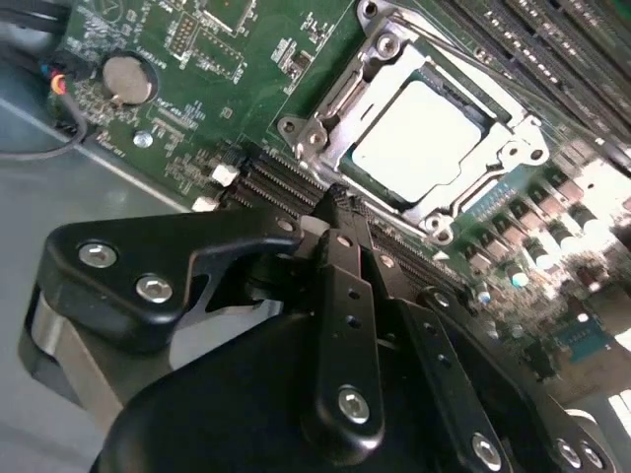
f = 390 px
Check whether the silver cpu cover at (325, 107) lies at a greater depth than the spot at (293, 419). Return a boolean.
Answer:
True
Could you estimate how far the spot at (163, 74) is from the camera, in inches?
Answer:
Approx. 6.5in.
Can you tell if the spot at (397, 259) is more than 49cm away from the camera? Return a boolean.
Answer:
False
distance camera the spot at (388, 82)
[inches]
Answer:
Approx. 6.0in.
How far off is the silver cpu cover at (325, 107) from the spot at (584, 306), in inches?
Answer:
Approx. 6.9in.
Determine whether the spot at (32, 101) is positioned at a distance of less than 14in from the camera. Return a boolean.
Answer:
True
